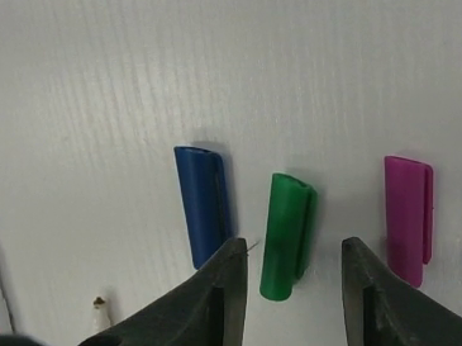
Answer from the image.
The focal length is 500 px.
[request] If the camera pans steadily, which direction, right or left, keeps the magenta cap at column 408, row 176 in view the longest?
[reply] Right.
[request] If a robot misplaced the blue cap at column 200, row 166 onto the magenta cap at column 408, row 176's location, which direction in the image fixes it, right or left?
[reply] Left.
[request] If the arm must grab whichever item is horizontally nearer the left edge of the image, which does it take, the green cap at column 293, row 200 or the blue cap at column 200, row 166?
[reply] The blue cap.
